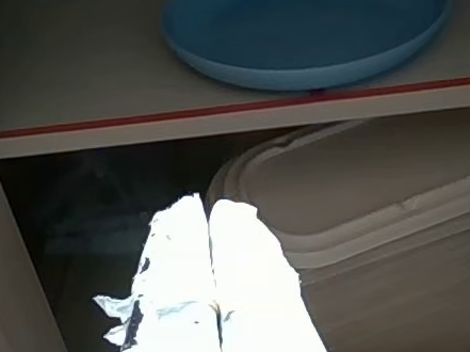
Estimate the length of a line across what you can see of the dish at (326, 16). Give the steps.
Physical size ≈ 19.4 cm
Opposite edges: (161, 16), (451, 16)
Apparent size = 451 - 161 = 290 px
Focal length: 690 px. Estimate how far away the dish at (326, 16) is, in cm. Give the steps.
Depth = focal length × physical size / apparent size = 690 × 19.4 / 290 = 46.2 cm
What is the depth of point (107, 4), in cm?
56.8
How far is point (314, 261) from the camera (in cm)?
48.7
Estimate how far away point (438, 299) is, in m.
0.551
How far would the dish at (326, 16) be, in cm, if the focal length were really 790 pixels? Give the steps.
Depth = focal length × physical size / apparent size = 790 × 19.4 / 290 = 52.8 cm
